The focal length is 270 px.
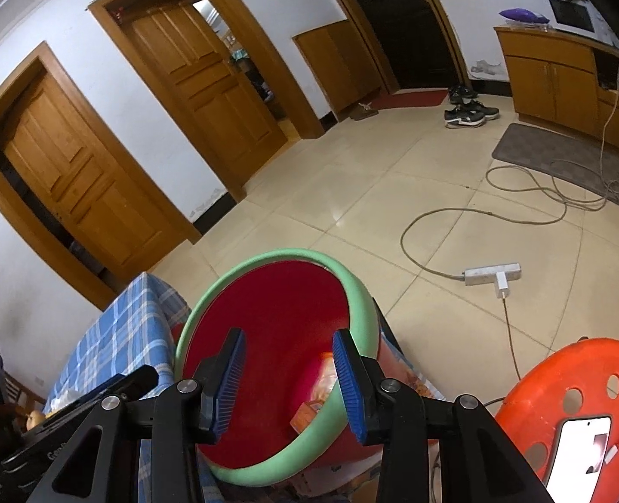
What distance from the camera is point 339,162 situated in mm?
1631

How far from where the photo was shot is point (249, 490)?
181 mm

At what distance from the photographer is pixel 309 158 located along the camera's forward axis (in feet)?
6.202

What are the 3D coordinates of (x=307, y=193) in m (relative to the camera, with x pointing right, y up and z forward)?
(-0.011, 0.340, 1.536)

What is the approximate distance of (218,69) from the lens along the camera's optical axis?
5.844 ft

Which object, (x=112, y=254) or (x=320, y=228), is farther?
(x=112, y=254)

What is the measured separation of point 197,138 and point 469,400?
192.7cm

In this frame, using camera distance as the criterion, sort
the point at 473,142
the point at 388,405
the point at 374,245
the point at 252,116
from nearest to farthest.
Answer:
the point at 388,405 → the point at 374,245 → the point at 473,142 → the point at 252,116

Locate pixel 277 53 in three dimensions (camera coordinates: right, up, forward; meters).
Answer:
(-0.218, 1.570, 1.661)

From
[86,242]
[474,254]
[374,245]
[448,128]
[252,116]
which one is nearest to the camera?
[474,254]

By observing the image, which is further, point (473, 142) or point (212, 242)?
point (212, 242)

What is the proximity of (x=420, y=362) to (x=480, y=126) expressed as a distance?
1.404m

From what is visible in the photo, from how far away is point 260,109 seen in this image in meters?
2.183

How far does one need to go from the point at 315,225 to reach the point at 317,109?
1.349 meters

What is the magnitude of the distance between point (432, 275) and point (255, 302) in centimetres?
65.0

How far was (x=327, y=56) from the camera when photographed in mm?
1858

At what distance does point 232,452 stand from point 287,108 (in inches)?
96.52

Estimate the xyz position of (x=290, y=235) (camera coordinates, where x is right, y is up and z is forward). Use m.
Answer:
(-0.095, 0.081, 1.317)

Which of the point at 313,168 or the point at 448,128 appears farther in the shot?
the point at 313,168

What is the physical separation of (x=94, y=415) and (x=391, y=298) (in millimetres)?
834

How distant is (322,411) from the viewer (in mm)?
142

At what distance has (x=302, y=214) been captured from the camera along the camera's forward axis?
4.585 feet

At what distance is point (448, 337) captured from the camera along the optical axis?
628 mm
